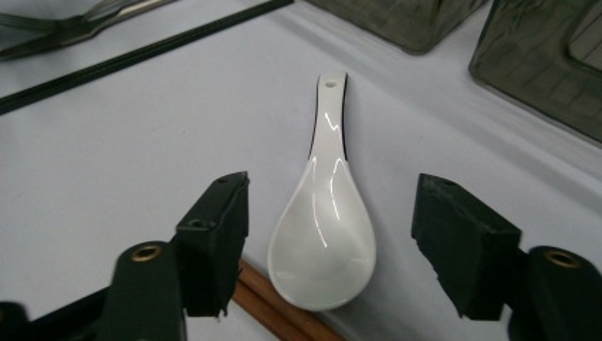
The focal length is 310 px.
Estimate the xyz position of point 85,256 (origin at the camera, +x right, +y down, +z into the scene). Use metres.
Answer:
(-0.110, 0.044, 0.157)

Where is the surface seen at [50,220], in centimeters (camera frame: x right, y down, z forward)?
(-14.1, 2.8, 17.3)

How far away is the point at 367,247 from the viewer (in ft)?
0.43

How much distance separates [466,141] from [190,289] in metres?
0.14

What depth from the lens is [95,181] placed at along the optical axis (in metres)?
0.18

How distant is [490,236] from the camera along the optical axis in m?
0.06

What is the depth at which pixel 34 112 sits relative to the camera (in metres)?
0.23

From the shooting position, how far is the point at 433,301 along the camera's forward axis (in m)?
0.12

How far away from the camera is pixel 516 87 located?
0.487ft

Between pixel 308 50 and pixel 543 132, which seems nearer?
pixel 543 132

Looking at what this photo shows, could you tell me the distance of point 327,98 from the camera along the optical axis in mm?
178

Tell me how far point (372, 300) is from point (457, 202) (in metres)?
0.07

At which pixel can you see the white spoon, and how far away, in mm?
[324,228], 140 mm

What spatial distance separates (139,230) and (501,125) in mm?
190

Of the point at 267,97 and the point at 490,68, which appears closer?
the point at 490,68

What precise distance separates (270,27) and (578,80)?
0.592ft

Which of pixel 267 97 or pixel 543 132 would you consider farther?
pixel 267 97

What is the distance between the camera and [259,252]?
0.463 ft
